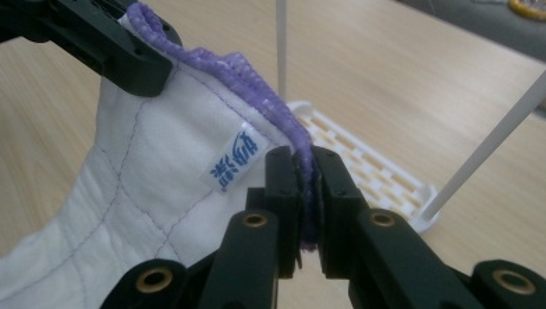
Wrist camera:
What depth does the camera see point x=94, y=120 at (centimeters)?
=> About 31.4 centimeters
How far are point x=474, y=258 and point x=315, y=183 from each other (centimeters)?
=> About 21.6 centimeters
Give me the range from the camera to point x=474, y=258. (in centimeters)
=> About 23.5 centimeters
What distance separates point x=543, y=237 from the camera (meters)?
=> About 0.246 meters
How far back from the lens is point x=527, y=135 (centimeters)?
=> About 31.0 centimeters
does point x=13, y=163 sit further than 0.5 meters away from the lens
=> No
